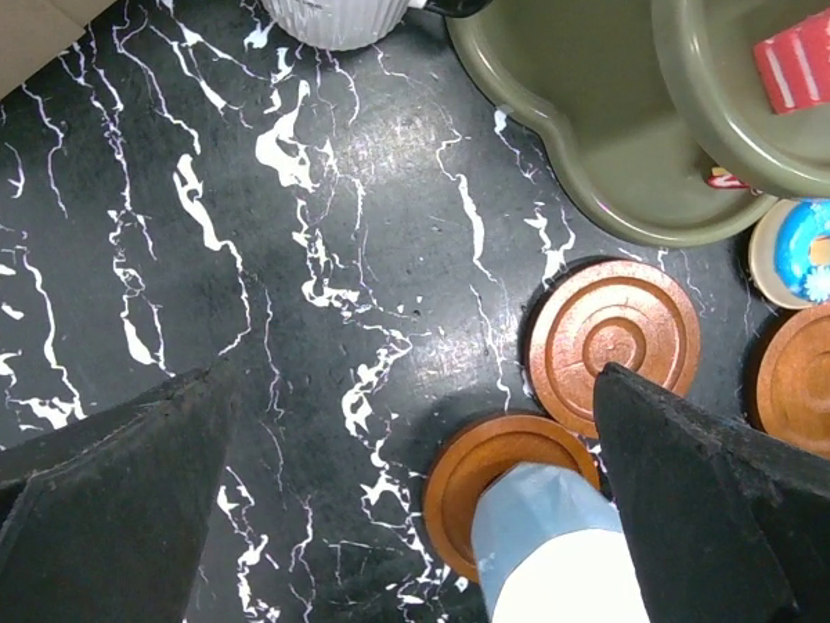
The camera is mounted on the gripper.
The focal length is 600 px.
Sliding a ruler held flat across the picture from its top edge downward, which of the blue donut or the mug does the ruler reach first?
the mug

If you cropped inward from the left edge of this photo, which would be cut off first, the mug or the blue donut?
the mug

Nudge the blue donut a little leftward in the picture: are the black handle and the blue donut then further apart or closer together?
closer together

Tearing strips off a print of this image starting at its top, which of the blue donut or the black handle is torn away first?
the black handle

